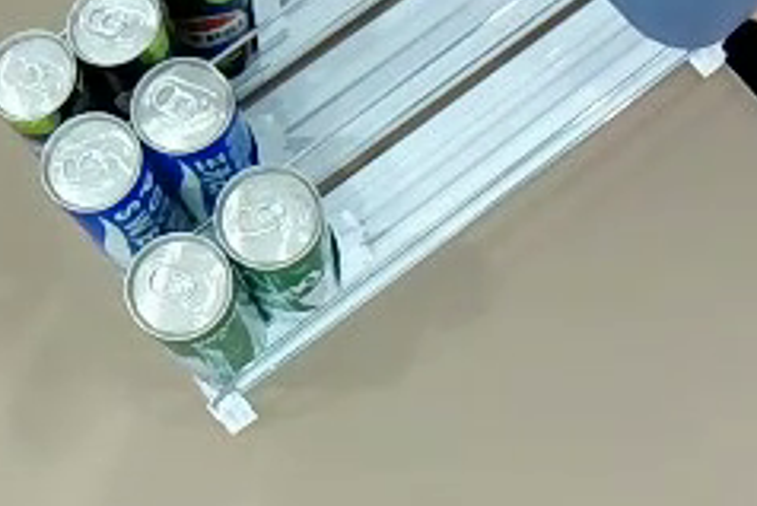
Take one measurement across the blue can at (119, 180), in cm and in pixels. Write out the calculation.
Physical span ≈ 4.4 cm
Edge pixels: (72, 212), (146, 162)
Span in pixels = √((146 - 72)² + (212 - 162)²) = 89 px
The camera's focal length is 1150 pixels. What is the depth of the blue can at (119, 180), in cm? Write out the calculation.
Depth = focal length · physical span / span in pixels = 1150 · 4.4 / 89 = 56.9 cm
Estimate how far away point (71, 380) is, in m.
0.681
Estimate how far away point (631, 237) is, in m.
0.656
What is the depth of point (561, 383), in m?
0.639
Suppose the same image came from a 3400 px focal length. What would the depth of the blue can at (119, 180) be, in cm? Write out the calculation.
Depth = focal length · physical span / span in pixels = 3400 · 4.4 / 89 = 168.1 cm
